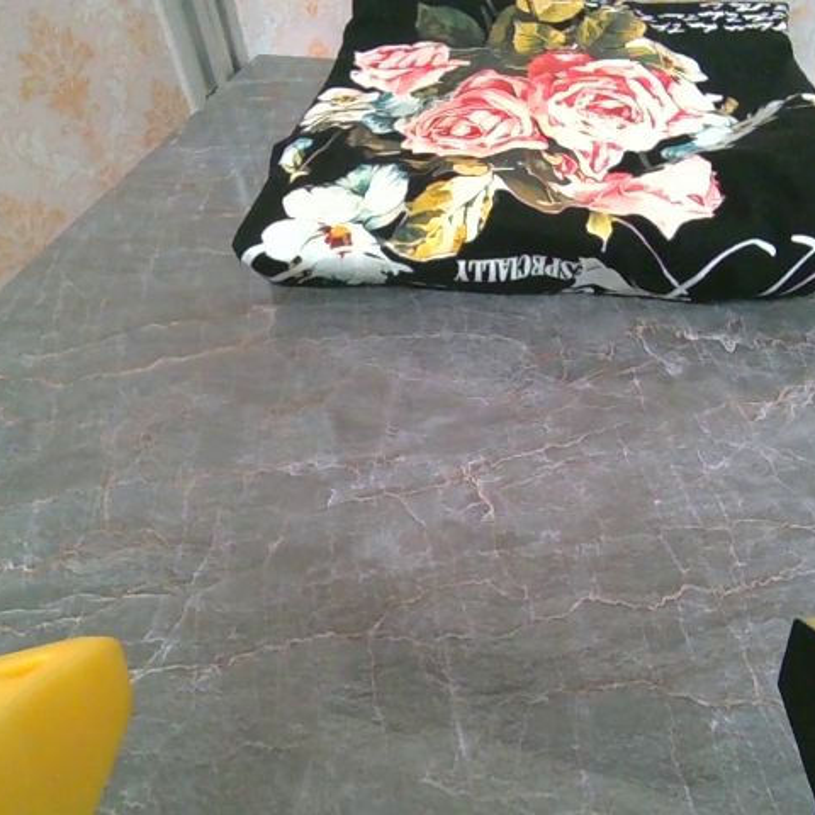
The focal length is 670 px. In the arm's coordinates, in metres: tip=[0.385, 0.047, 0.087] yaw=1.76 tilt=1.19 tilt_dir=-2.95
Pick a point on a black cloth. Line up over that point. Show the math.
Black cloth: pixel (489, 145)
Spot straight below the gripper: (461, 791)
Error right in the picture ≈ 0.014 m
Error up in the picture ≈ 0.212 m
Picture right, in the arm's axes = (cos(yaw), sin(yaw)) = (cos(1.76), sin(1.76)) = (-0.188, 0.982)
Picture up, in the arm's axes = (-sin(yaw), cos(yaw)) = (-0.982, -0.188)
Move = error right · picture right + error up · picture up = 0.014 · (-0.188, 0.982) + 0.212 · (-0.982, -0.188) = (-0.211, -0.026) m
New position = tip + move = (0.385, 0.047) + (-0.211, -0.026) = (0.174, 0.021) m
Length of the move = √((-0.211)² + (-0.026)²) = 0.213 m
Lined up to begin with (within 0.02 m)? 0.213 ≥ 0.02, so no
